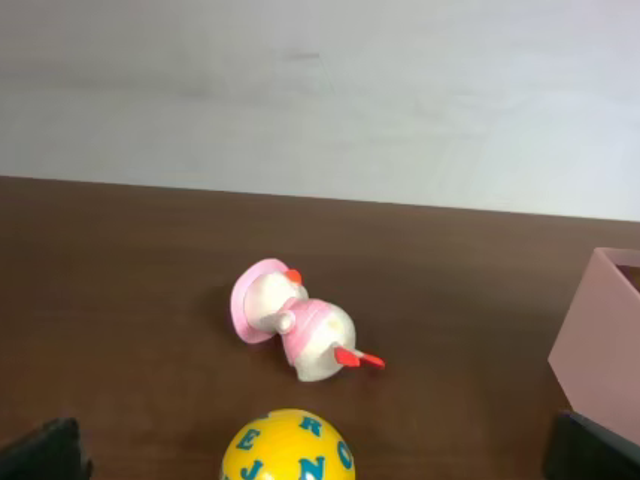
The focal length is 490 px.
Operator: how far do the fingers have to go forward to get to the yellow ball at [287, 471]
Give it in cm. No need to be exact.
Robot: 9
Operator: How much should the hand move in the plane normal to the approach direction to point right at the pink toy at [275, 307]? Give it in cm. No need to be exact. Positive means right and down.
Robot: [-3, 11]
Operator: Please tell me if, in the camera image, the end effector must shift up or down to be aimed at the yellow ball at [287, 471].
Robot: down
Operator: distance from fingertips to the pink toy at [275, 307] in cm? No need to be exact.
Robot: 26
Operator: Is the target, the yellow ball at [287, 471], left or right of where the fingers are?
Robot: left
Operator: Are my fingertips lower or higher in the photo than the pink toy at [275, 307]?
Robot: lower
